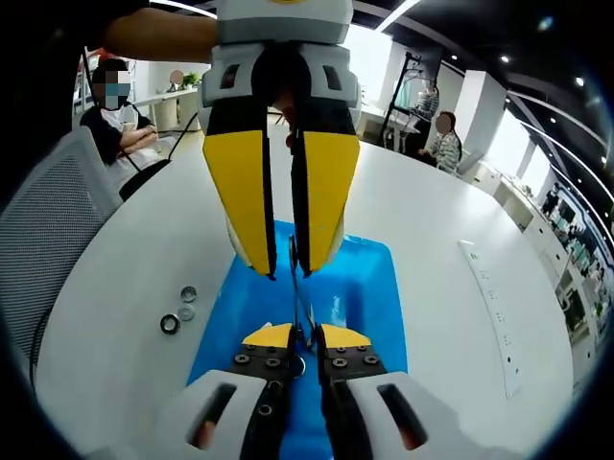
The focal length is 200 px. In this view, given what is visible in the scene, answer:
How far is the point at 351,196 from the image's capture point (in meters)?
0.33

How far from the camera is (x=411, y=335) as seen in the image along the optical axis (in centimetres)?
16.2

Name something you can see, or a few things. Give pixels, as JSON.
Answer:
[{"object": "tweezers", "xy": [295, 288]}]

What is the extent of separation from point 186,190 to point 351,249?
25.2cm

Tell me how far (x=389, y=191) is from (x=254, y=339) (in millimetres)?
371

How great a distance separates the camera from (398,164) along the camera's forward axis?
0.53m

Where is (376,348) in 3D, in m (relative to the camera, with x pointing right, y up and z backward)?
(0.051, -0.086, -0.129)

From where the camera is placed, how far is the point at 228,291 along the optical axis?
0.393 ft

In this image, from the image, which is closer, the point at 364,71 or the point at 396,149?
the point at 396,149

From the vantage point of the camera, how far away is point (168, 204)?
9.16 inches

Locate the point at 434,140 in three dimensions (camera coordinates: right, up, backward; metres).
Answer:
(1.269, 0.948, -1.598)

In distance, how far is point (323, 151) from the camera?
6.5 cm

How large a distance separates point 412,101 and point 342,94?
6.108 ft

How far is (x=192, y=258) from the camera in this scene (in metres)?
0.18

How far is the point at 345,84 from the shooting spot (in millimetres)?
76

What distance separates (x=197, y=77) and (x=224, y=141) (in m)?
3.94

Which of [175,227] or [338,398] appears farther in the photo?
[175,227]

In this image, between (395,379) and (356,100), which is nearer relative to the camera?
(395,379)
